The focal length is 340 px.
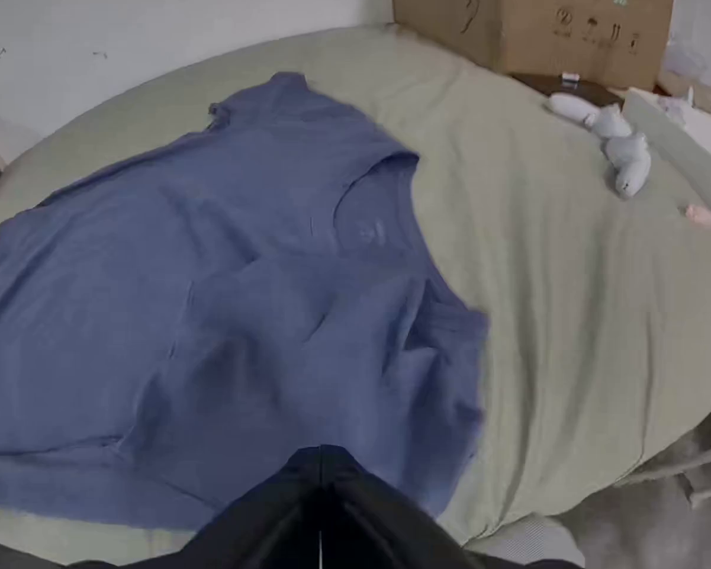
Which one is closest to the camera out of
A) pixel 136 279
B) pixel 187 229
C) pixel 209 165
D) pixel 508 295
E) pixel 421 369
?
pixel 421 369

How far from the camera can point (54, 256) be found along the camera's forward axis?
0.992 ft

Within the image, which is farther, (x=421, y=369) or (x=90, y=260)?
(x=90, y=260)

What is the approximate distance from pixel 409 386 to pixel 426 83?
479mm

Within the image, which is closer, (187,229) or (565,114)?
(187,229)

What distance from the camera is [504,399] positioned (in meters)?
0.181

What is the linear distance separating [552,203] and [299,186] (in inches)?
9.60

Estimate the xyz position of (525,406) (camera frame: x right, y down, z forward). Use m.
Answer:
(0.104, 0.070, 0.177)

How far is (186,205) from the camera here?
310mm

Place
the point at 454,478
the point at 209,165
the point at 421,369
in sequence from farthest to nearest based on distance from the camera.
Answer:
the point at 209,165
the point at 421,369
the point at 454,478

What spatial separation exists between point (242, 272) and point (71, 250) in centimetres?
25.9

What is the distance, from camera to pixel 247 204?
30.0cm

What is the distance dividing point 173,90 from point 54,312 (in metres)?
0.643

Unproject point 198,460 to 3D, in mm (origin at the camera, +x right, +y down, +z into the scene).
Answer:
(-92, 104, 165)

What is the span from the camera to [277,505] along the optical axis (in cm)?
6.9

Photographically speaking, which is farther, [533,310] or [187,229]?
[187,229]

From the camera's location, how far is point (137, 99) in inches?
26.66

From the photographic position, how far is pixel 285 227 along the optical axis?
278 mm

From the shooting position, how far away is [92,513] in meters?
0.139

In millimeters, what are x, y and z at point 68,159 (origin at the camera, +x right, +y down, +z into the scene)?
(-601, -289, 512)

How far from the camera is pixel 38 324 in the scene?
0.239 meters

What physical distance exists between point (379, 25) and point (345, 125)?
75.4 cm

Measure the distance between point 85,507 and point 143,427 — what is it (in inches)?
3.08
